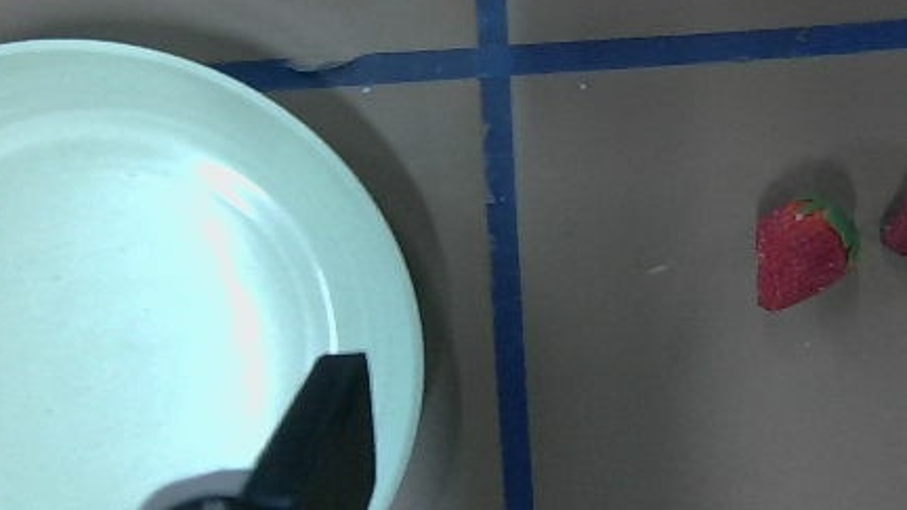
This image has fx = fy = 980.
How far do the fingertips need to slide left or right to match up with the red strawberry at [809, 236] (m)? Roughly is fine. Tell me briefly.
About 0.05 m right, I think.

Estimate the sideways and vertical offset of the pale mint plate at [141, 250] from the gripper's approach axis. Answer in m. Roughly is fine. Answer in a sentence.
You'd move 0.16 m left and 0.03 m down.

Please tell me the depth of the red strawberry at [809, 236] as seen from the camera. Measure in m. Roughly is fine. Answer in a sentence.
That's 0.31 m.

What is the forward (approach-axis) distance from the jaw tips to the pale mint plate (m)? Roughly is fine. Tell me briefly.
0.14 m along the approach axis.

